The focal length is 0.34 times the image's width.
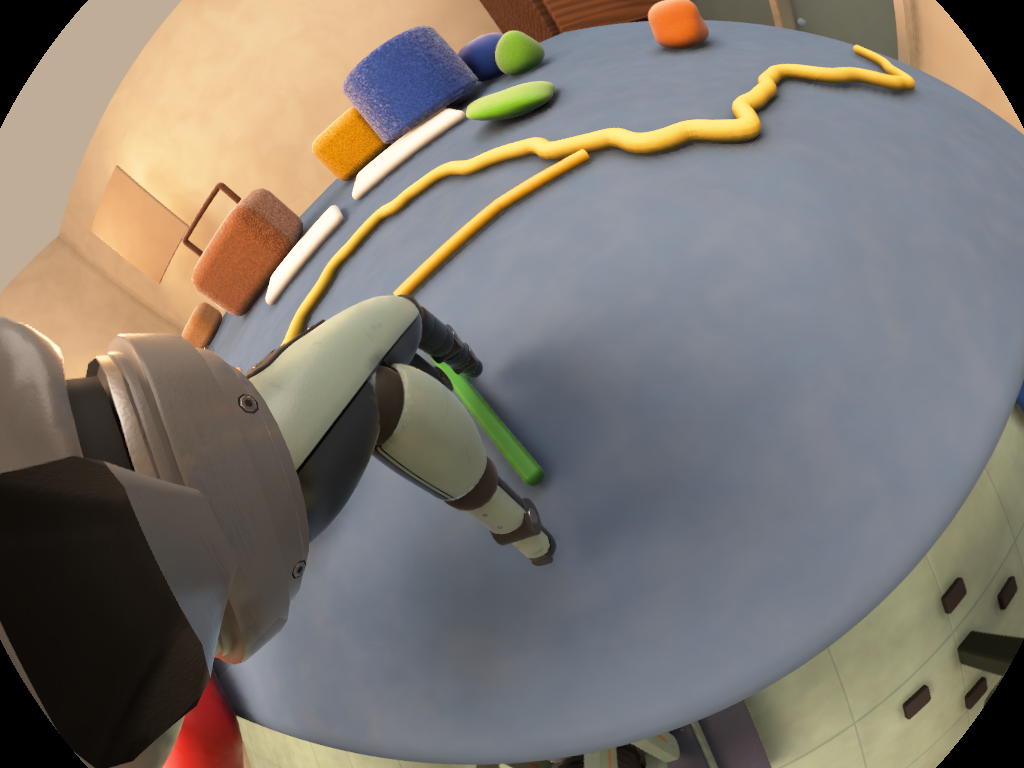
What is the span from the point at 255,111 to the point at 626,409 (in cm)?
324.3

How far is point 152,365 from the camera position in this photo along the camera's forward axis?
0.029 metres

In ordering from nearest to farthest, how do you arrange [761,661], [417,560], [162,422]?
[162,422], [761,661], [417,560]

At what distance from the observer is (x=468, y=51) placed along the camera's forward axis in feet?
2.511

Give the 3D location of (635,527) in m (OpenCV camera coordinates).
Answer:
(0.061, 0.071, 0.154)

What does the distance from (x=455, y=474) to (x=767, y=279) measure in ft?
0.699

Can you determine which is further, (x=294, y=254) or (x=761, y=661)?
(x=294, y=254)

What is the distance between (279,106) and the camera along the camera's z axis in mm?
1601

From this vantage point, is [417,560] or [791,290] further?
[417,560]

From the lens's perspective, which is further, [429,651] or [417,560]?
[417,560]

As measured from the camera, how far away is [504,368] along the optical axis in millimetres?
242

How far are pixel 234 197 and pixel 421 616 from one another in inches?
49.93

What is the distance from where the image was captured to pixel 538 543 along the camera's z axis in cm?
13.6

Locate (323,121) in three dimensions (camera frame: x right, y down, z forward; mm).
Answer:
(-1476, -2056, 1861)

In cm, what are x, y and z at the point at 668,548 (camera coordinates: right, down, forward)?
(7.5, 7.9, 14.1)

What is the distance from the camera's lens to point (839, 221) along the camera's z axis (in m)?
0.151

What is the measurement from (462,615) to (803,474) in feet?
0.659

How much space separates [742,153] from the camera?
0.221m

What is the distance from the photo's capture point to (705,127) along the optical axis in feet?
0.761

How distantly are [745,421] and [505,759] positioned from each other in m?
0.241

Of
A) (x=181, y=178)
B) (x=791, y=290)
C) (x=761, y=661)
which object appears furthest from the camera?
(x=181, y=178)

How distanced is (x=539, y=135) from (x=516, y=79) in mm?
622

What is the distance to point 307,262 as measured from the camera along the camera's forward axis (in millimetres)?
722
